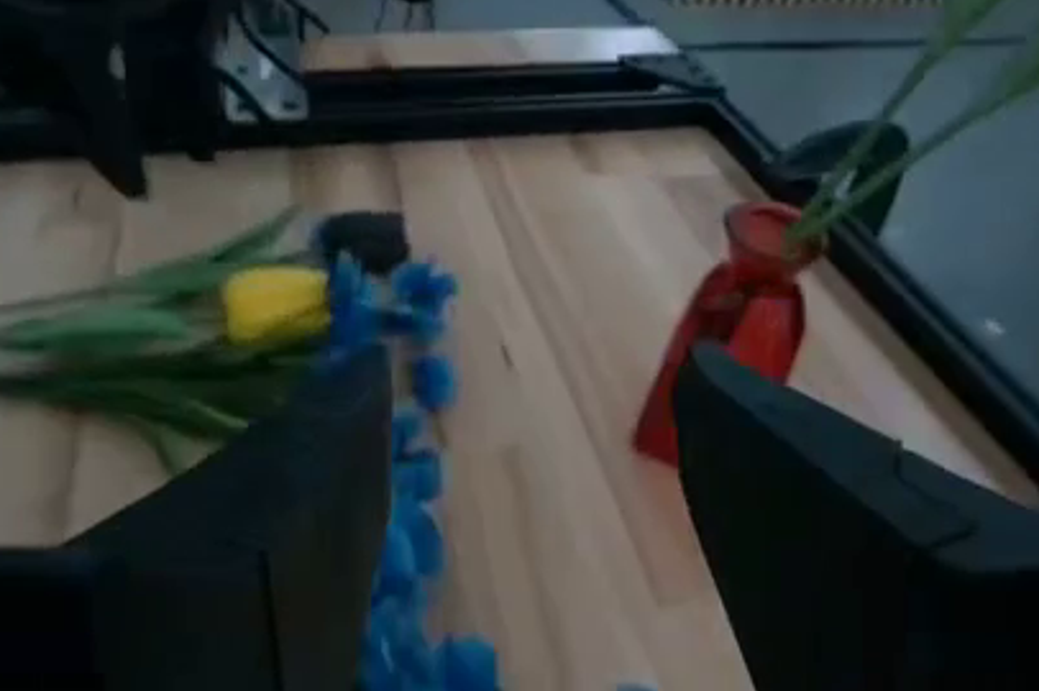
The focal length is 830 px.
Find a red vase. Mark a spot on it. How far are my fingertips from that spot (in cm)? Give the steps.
Where the fingertips would meet: at (541, 378), depth ~ 10.9 cm
Red vase: at (745, 310), depth ~ 30.5 cm
Ahead = object depth - fingertip depth = 30.5 - 10.9 = 19.6 cm
Right of the fingertips ~ 9.4 cm
Down from the fingertips ~ 0.9 cm
Total distance = sqrt(ahead**2 + right**2 + down**2) = sqrt(19.6**2 + 9.4**2 + 0.9**2) = 21.8 cm
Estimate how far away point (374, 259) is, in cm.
40.1
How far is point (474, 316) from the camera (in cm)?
41.0
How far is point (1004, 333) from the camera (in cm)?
169.1
